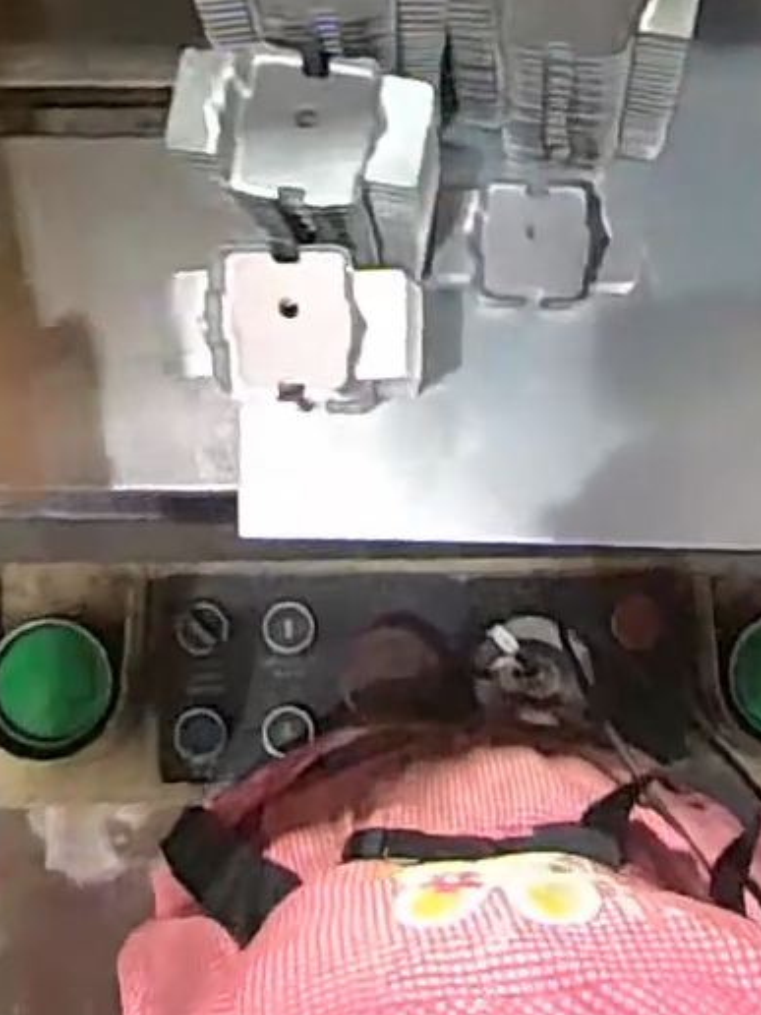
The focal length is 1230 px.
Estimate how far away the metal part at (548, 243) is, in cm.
55.9
